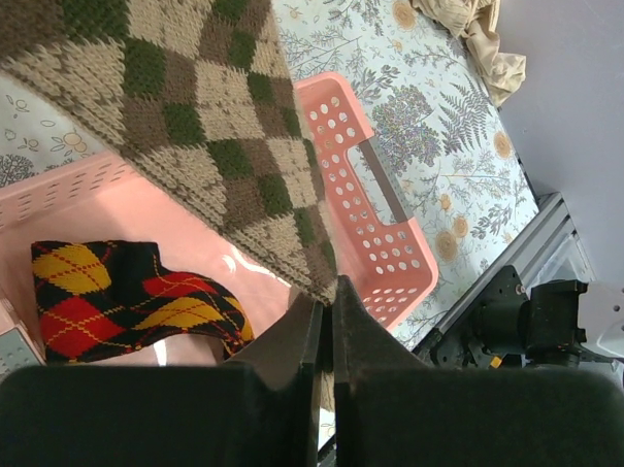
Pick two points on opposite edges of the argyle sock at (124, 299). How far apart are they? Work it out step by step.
Real size: about 13.0 cm
Edge pixels: (38, 302), (234, 297)
Size in the image = sqrt((234 - 38)^2 + (302 - 297)^2) = 196 px
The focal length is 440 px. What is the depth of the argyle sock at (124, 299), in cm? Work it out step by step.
Distance from the camera = focal length * real size / size in the image = 440 * 13.0 / 196 = 29.2 cm
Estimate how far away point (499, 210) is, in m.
0.632
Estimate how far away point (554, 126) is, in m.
0.702
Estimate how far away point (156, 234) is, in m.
0.341
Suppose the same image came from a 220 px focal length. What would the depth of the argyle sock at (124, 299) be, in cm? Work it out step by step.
Distance from the camera = focal length * real size / size in the image = 220 * 13.0 / 196 = 14.6 cm
